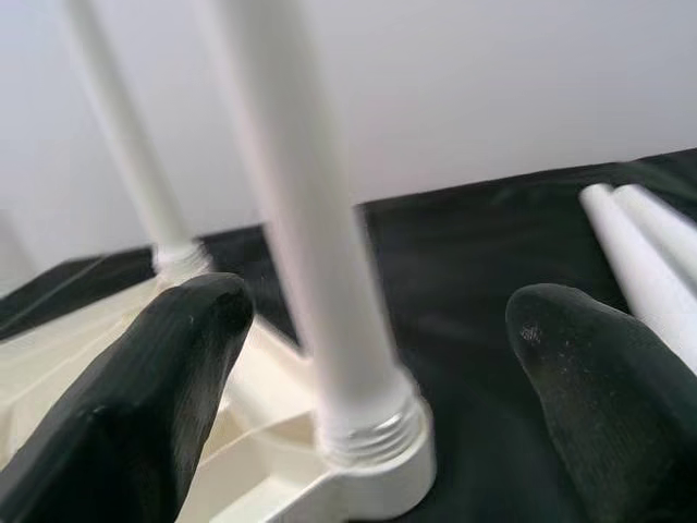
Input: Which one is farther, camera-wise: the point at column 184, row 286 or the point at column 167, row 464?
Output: The point at column 184, row 286.
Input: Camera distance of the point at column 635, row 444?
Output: 2.5 inches.
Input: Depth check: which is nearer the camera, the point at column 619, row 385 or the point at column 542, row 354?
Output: The point at column 619, row 385.
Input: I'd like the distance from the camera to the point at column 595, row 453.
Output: 2.8 inches.
